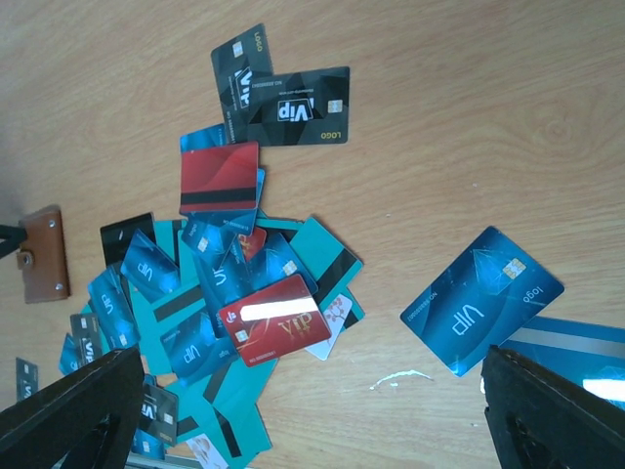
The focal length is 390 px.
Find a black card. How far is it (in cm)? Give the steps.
Location: (300, 107)
Opposite edges: (297, 73), (300, 144)
Span in the image = sqrt((300 - 297)^2 + (144 - 73)^2) = 71 px
Actual span: about 5.2 cm
Depth = focal length * actual span / span in the image = 390 * 5.2 / 71 = 28.6 cm
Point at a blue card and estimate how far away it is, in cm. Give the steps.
Location: (493, 288)
Opposite edges: (432, 350), (529, 255)
Span in the image = sqrt((529 - 432)^2 + (350 - 255)^2) = 136 px
Actual span: about 8.4 cm
Depth = focal length * actual span / span in the image = 390 * 8.4 / 136 = 24.1 cm
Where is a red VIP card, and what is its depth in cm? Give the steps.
Location: (278, 319)
Opposite edges: (259, 291), (288, 352)
Span in the image = sqrt((288 - 259)^2 + (352 - 291)^2) = 68 px
Actual span: about 5.3 cm
Depth = focal length * actual span / span in the image = 390 * 5.3 / 68 = 30.4 cm
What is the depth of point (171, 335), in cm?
36.1
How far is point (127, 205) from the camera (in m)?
0.385
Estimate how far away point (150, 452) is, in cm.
39.0
